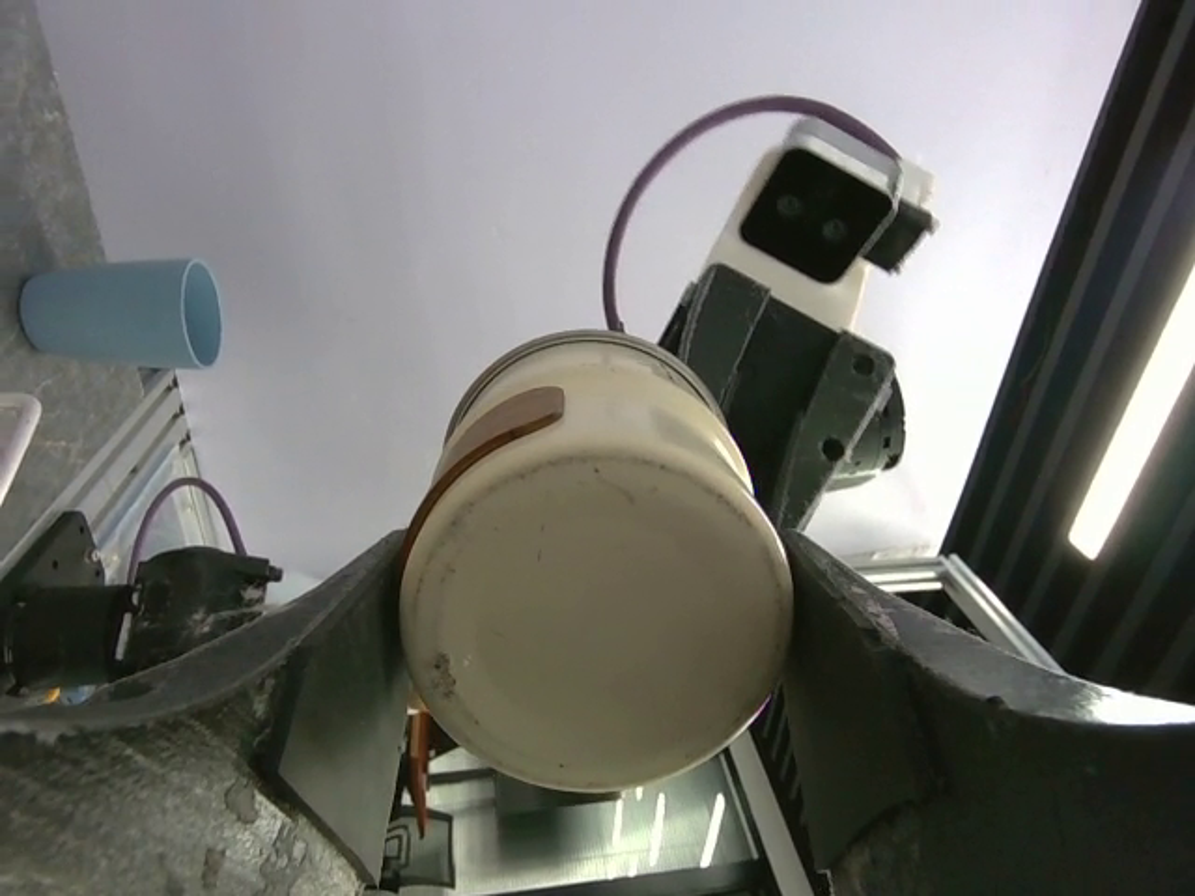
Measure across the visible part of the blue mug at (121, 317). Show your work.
True size ≈ 6.7 cm
Edge pixels: (121, 264), (121, 363)
Apparent size = 363 - 264 = 99 px
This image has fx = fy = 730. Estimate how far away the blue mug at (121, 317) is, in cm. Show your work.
Depth = focal length × true size / apparent size = 730 × 6.7 / 99 = 49.4 cm
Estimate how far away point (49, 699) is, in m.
0.452
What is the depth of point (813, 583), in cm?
11.5
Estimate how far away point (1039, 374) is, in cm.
221.2
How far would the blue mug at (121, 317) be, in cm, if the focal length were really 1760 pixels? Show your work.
Depth = focal length × true size / apparent size = 1760 × 6.7 / 99 = 119.1 cm
